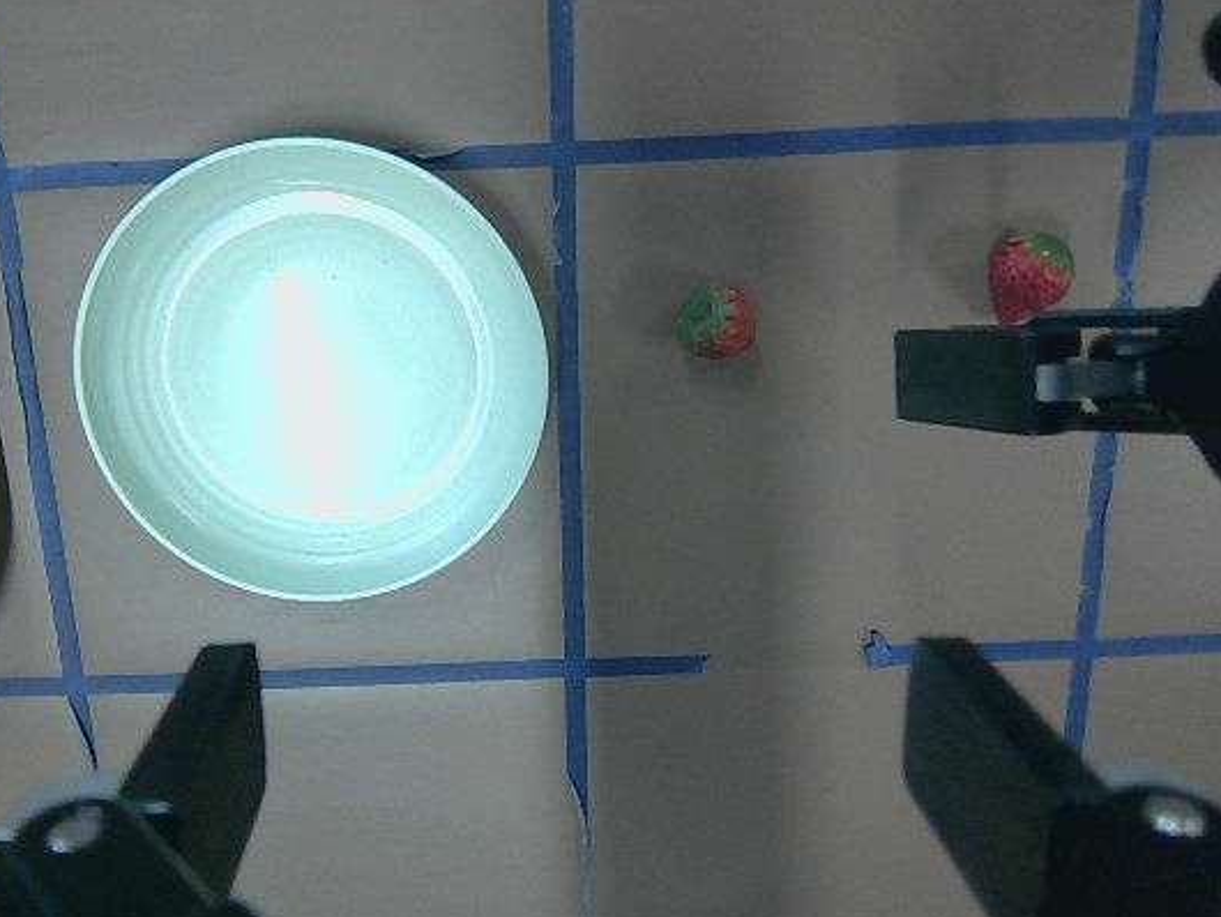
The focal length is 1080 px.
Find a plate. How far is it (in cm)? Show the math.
Location: (314, 351)
Edge pixels: (74, 369), (547, 369)
Size in the image = 547 - 74 = 473 px
Physical size ~ 19.7 cm
Distance = focal length * physical size / size in the image = 1080 * 19.7 / 473 = 45.0 cm
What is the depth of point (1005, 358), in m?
0.311
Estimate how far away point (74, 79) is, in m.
0.440
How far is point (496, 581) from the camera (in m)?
0.500
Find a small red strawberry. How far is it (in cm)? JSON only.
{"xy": [1030, 266], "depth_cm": 43.4}
